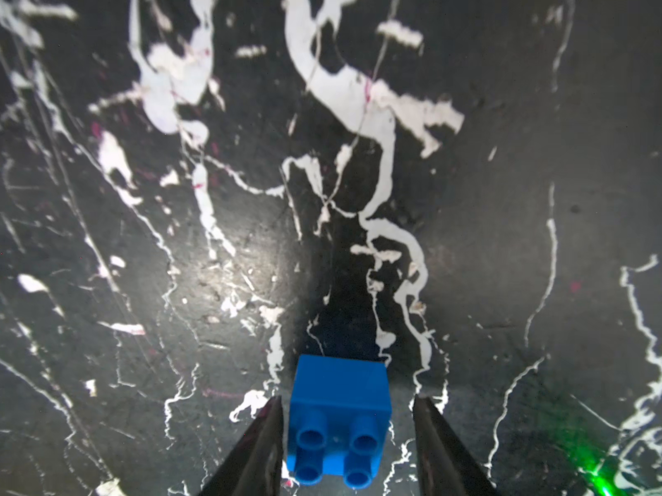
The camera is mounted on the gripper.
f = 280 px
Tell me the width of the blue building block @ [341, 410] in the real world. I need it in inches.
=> 1.2 in.
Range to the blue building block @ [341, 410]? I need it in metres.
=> 0.084 m.
